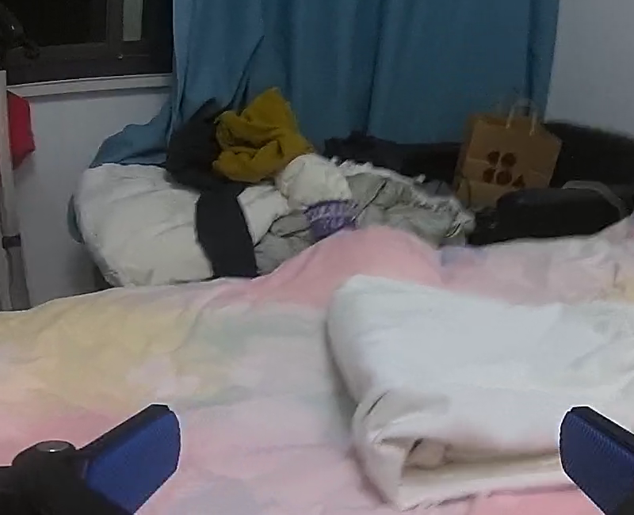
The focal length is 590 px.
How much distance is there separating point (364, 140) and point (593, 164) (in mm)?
863

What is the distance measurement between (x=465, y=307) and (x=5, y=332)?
0.574 metres

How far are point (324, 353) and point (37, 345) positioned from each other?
0.352m

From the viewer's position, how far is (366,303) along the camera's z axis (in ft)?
2.114

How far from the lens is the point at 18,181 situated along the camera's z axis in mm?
1641

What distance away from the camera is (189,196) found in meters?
1.475

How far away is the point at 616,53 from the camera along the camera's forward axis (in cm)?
197.3

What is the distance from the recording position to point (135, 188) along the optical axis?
4.815 ft

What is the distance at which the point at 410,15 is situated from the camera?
1.935 metres

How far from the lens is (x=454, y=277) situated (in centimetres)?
89.1

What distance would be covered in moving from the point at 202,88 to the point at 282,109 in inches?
9.98

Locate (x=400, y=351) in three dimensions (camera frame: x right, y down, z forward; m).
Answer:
(0.078, 0.089, 0.550)

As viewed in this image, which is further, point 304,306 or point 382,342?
point 304,306

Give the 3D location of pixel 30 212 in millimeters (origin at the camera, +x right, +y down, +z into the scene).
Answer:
(-889, -139, 1677)

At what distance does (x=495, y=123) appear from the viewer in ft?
6.578

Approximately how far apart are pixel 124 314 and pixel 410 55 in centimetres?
157.0

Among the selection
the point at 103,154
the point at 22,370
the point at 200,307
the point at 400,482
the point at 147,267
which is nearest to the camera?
the point at 400,482

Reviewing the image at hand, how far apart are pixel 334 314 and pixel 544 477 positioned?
28.7 centimetres

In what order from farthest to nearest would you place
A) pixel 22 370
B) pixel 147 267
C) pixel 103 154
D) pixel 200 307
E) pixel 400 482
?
1. pixel 103 154
2. pixel 147 267
3. pixel 200 307
4. pixel 22 370
5. pixel 400 482

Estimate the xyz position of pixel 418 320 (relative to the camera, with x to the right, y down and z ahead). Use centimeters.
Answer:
(10.7, 6.7, 62.1)

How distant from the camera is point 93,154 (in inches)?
67.91

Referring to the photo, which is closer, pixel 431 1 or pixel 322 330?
pixel 322 330

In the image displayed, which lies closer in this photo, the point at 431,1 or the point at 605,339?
the point at 605,339
